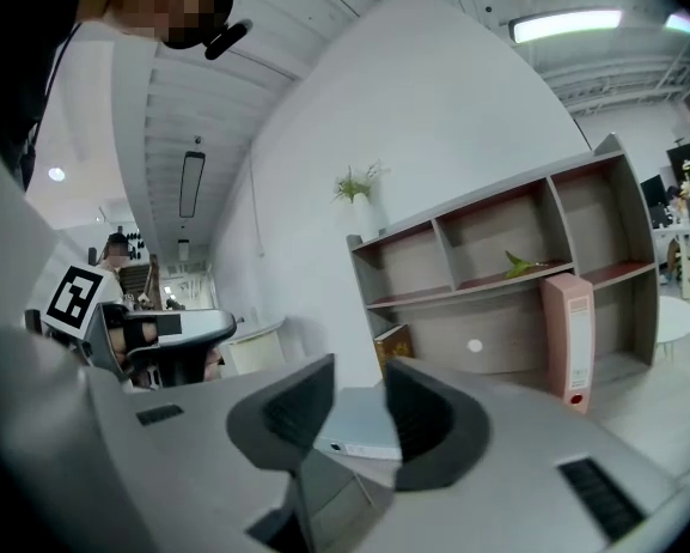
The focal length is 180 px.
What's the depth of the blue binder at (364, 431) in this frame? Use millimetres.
379
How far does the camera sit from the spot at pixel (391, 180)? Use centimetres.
63.7
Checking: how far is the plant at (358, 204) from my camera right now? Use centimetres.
65.4
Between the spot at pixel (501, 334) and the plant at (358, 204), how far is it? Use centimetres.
68.0
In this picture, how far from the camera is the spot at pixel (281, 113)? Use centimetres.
115.0
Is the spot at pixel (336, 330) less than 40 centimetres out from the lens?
no
